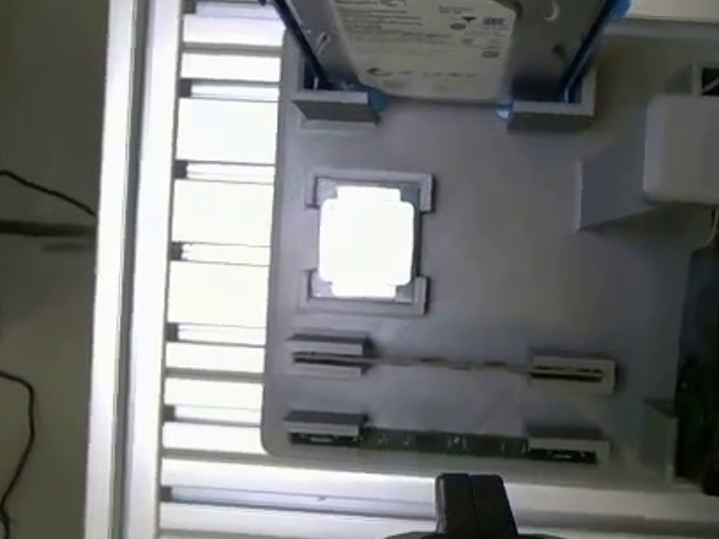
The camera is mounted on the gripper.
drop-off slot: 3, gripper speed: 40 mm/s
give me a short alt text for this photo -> overhead view of computer parts held in a grey tray on a grooved metal surface.
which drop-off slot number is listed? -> the drop-off slot is listed as 3.
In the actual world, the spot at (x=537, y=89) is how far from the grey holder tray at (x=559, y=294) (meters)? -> 0.093 meters
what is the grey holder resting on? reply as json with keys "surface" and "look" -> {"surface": "slotted metal table", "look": "bright silver with long parallel grooves"}
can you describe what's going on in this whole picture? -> a camera looks down on a grey holder with computer parts slotted into it, including a bright square processor, two thin memory sticks and a hard drive at the top. the holder sits on a slotted metal surface, and part of a black gripper shows at the bottom edge. a couple of dark cables run along the left side.
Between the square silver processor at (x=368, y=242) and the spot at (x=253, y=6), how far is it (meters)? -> 0.133 meters
